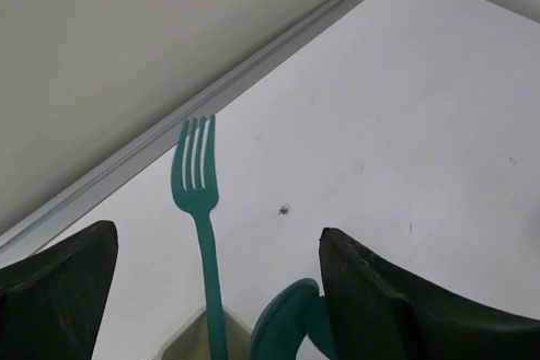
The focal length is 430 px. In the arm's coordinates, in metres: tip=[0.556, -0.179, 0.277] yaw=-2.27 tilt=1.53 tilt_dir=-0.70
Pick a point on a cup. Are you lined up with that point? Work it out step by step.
Cup: pixel (170, 353)
Going straight down, the gripper lands at: (219, 313)
Gap right in the image ≈ -0.022 m
Gap up in the image ≈ -0.020 m
Image right, in the arm's axes = (cos(yaw), sin(yaw)) = (cos(-2.27), sin(-2.27)) = (-0.644, -0.765)
Image up, in the arm's axes = (-sin(yaw), cos(yaw)) = (0.765, -0.644)
Move = gap right × image right + gap up × image up = -0.022 × (-0.644, -0.765) + (-0.020) × (0.765, -0.644) = (-0.001, 0.030) m
Target = tip + move = (0.556, -0.179) + (-0.001, 0.030) = (0.555, -0.149) m
Length of the move = √((-0.001)² + 0.030²) = 0.030 m
Lined up (within 0.02 m)? 0.030 ≥ 0.02, so no
